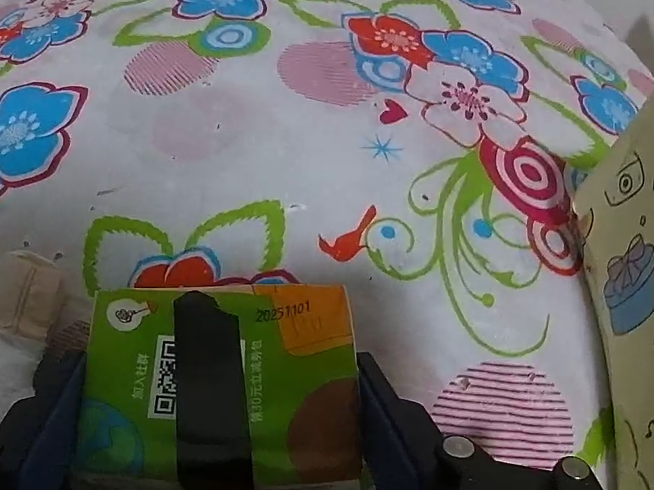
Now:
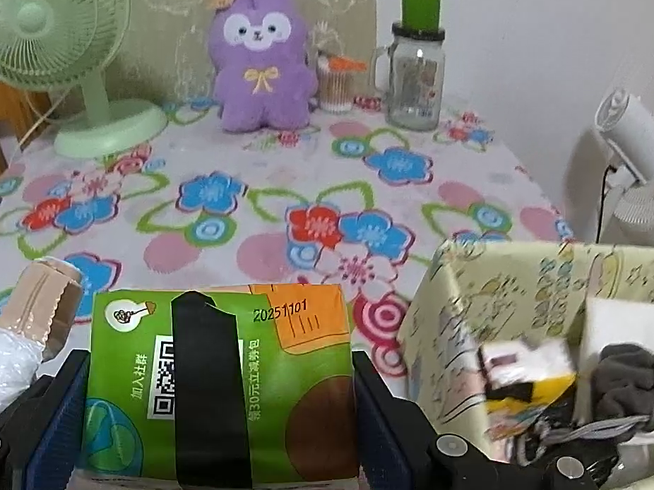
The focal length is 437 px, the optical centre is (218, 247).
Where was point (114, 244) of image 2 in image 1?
[80, 67]
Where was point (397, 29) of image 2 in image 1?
out of view
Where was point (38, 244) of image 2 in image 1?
out of view
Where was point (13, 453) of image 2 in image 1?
on the gripper
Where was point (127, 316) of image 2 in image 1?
moved
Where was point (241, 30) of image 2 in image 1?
out of view
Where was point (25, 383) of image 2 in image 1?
moved
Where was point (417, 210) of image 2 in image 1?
[516, 40]
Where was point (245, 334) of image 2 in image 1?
moved
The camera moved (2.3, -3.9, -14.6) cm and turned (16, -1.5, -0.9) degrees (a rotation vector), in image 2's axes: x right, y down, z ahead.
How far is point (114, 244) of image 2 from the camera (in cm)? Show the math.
Match in image 1: (80, 67)
Lens distortion: too large to triangulate
Estimated depth ≈ 41.2 cm
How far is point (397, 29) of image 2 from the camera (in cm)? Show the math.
Match in image 1: out of view, so can't triangulate
Estimated depth ≈ 47.6 cm
